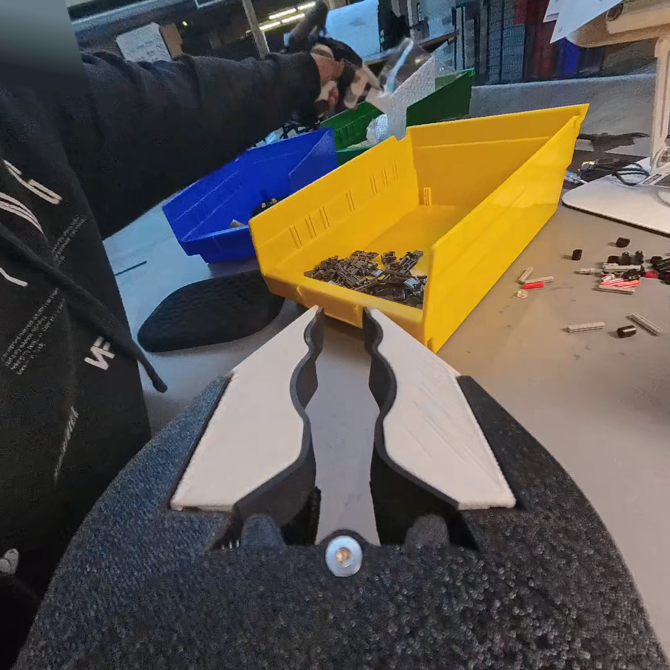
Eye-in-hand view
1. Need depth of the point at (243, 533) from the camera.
Approx. 5.8 centimetres.
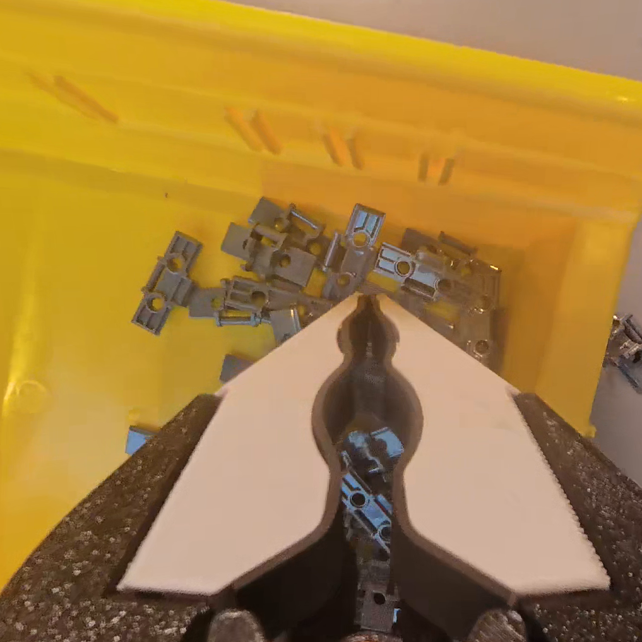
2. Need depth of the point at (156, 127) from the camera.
Approx. 15.1 centimetres.
